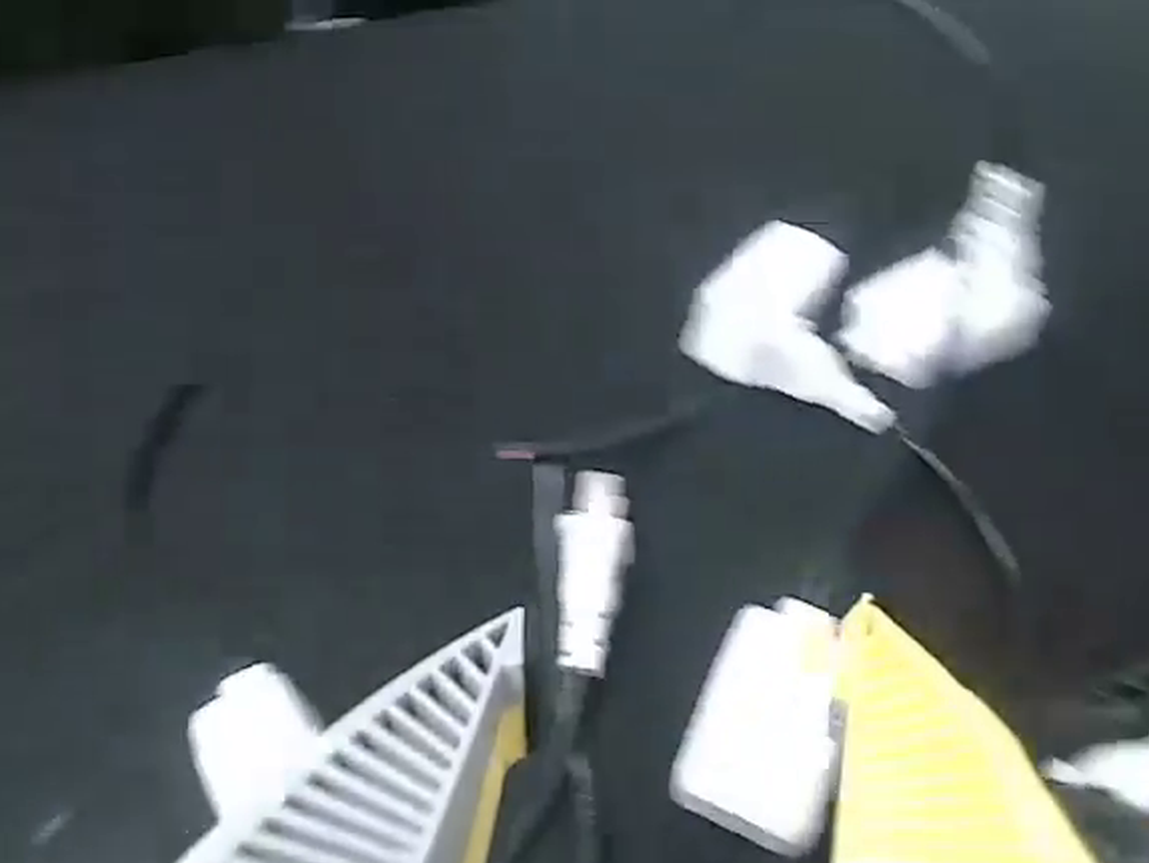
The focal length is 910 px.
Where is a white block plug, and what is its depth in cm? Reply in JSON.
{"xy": [755, 739], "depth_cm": 20.3}
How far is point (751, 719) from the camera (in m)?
0.206
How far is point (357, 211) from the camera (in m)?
0.329
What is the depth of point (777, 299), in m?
0.266
